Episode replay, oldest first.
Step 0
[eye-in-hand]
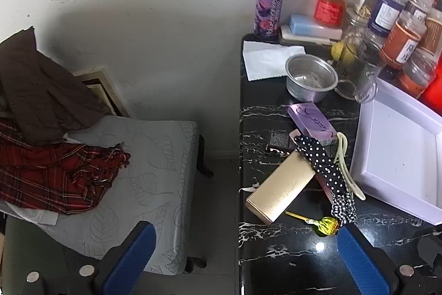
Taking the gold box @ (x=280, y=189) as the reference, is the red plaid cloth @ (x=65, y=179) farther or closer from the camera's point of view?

farther

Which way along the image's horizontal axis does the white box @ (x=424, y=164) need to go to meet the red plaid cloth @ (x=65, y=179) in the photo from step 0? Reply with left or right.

left

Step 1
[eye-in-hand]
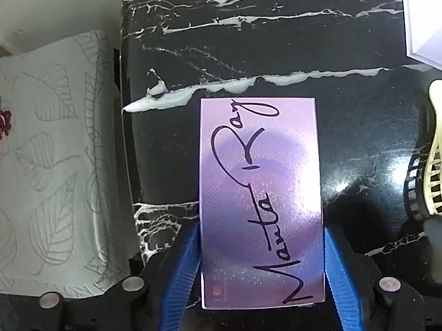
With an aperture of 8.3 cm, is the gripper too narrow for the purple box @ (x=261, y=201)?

no

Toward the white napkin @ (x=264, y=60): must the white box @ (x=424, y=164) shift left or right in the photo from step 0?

left

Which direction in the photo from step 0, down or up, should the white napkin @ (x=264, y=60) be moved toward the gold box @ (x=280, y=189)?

down

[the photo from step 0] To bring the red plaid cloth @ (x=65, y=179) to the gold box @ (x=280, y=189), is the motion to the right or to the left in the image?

right

